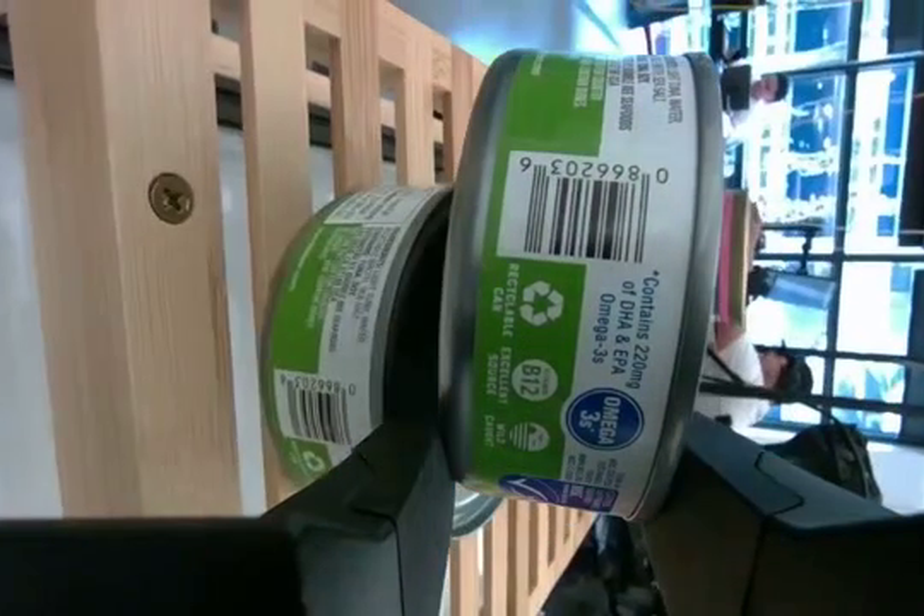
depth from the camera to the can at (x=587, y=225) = 6.8cm.
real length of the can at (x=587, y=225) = 6.4cm.
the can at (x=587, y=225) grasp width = 3.3cm.
